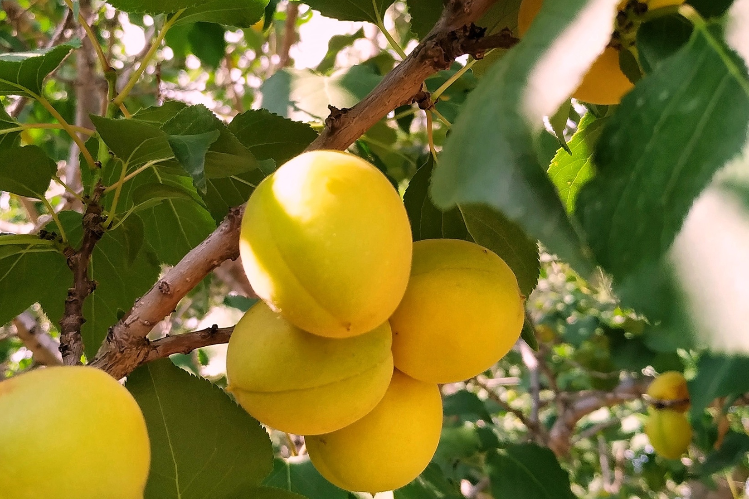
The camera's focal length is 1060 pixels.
1. How wide is the brown branch at (80,278) from the gripper's point of view in centimetres?
0.8 cm
2. Find the true width of the cluster of apricots at (360,321).
[A] 29.7 cm
[B] 7.7 cm
[C] 58.3 cm
[D] 15.1 cm
[B] 7.7 cm
3. How far is the apricot at (37,478) from where the picture was taken?
[A] 33.4 cm
[B] 14.5 cm
[C] 22.0 cm
[C] 22.0 cm
4. Between the apricot at (37,478) and the brown branch at (80,278), what's the distance?
[A] 6.5 cm
[B] 10.6 cm
[B] 10.6 cm
5. Which of the brown branch at (80,278) and the cluster of apricots at (360,321) is at the front, depth-wise?
[A] the brown branch
[B] the cluster of apricots
[B] the cluster of apricots
